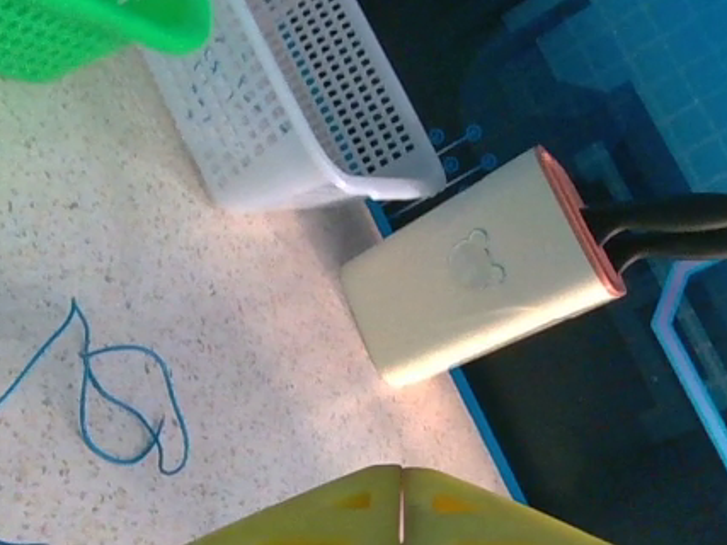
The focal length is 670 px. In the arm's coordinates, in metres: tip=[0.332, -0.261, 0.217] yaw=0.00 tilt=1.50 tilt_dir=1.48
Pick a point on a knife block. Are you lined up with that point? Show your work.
Knife block: pixel (480, 288)
Going straight down, the gripper lands: below the picture
Error right in the picture: about 0.221 m
Error up in the picture: about 0.367 m
Picture right, in the arm's axes = (cos(yaw), sin(yaw)) = (cos(0.00), sin(0.00)) = (1.000, 0.000)
Picture up, in the arm's axes = (-sin(yaw), cos(yaw)) = (0.000, 1.000)
Move = error right * picture right + error up * picture up = 0.221 * (1.000, 0.000) + 0.367 * (0.000, 1.000) = (0.221, 0.367) m
Target = tip + move = (0.332, -0.261) + (0.221, 0.367) = (0.553, 0.106) m
Distance to move = sqrt(0.221^2 + 0.367^2) = 0.428 m
Lined up (within 0.02 m)? 0.428 >= 0.02, so no
